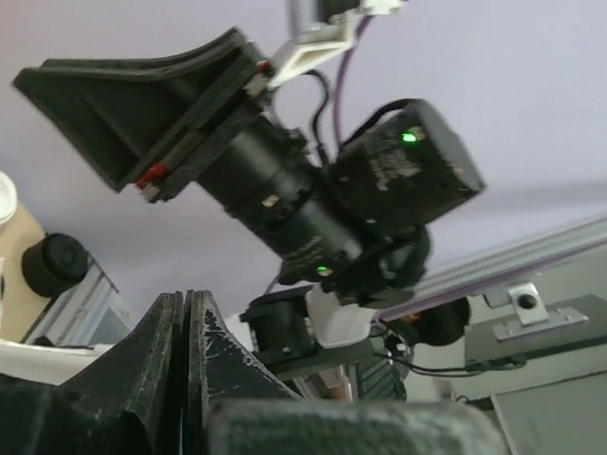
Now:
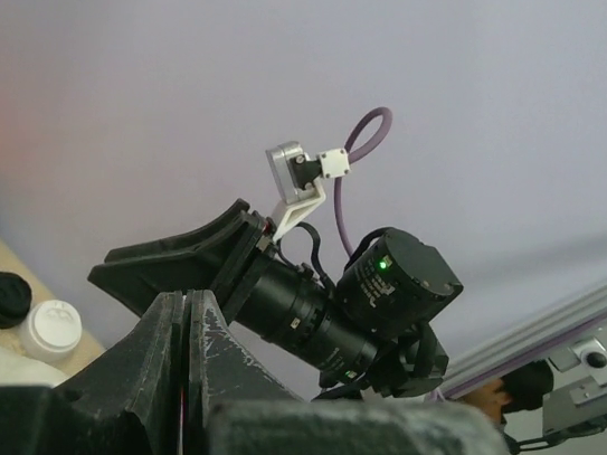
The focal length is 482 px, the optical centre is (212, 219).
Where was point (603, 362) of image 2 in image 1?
[532, 304]
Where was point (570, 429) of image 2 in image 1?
[491, 362]
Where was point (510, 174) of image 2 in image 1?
[498, 106]
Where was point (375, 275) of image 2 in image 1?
moved
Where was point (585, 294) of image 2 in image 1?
[533, 239]
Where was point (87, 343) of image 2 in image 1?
[22, 219]
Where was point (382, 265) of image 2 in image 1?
moved
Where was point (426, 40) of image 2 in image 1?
out of view
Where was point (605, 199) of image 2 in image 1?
[582, 148]
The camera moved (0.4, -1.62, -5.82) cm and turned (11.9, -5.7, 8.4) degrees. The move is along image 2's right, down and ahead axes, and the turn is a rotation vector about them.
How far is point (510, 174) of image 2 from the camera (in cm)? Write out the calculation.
In image 1: (498, 106)
Lens distortion: small
Without the rotation = (498, 106) rotated by (-11.9, 5.7, -8.4) degrees = (542, 159)
Parallax in x = 542 - 510 = 32 px
Pixels from centre = 542 - 212 = 330 px
Depth = (focal length * move right - pixels from centre * move ahead) / parallax = (482 * 0.4 - 330 * (-5.82)) / 32 = (192.8 - (-1920.6)) / 32 = 2113.4 / 32 = 66.0 cm
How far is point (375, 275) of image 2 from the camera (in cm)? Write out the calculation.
In image 1: it moved, so can't triangulate
Depth ≈ 31.3 cm
